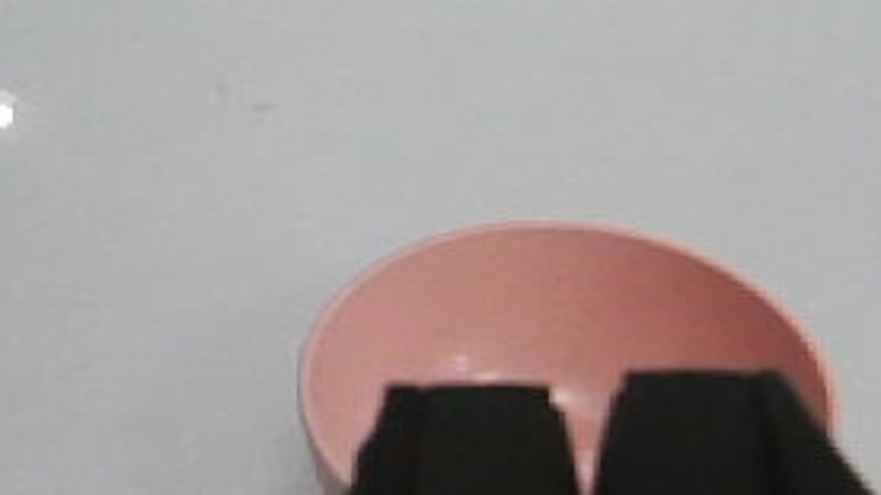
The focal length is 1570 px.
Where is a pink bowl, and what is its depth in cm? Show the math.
Location: (563, 304)
Edge pixels: (304, 359), (814, 352)
Apparent size = sqrt((814 - 304)^2 + (359 - 352)^2) = 510 px
Actual size ≈ 13.4 cm
Depth = focal length * actual size / apparent size = 1570 * 13.4 / 510 = 41.3 cm
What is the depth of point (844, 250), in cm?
55.6
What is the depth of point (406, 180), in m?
0.572
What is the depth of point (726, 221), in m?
0.565
